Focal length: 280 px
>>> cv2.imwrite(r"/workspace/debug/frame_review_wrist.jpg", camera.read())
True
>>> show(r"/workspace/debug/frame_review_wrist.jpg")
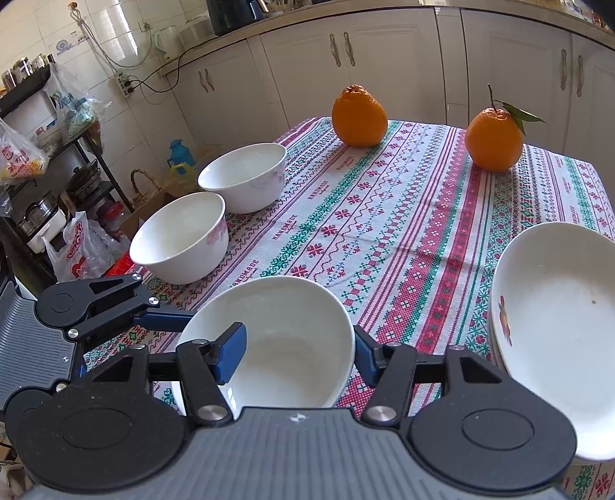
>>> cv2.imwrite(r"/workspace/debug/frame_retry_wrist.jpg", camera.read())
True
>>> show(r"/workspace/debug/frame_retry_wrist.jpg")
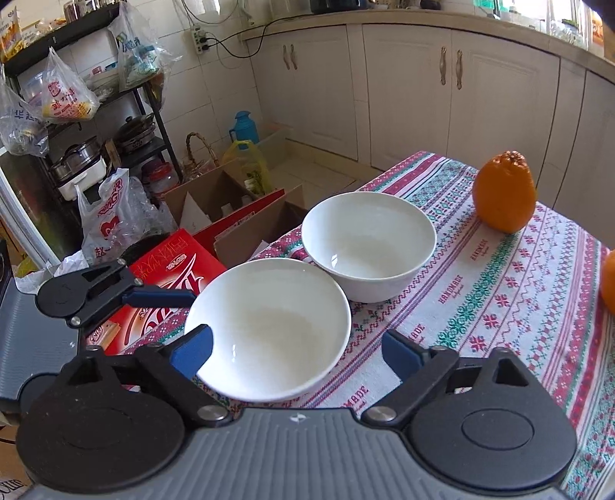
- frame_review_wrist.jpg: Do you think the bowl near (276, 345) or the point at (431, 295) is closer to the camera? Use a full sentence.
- Of the bowl near (276, 345) and the point at (431, 295), the shallower in depth is the bowl near (276, 345).
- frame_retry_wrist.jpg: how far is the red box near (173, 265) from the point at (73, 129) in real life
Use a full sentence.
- The distance from the point at (73, 129) to the red box near (173, 265) is 120.6 cm.
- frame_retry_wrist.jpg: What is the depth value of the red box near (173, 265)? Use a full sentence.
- The camera sees the red box near (173, 265) at a depth of 53.0 cm.
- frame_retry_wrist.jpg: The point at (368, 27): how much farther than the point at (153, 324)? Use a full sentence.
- Relative to the point at (153, 324), the point at (368, 27) is further back by 36.2 cm.
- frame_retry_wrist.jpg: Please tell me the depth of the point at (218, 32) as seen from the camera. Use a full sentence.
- The point at (218, 32) lies at roughly 117.7 cm from the camera.
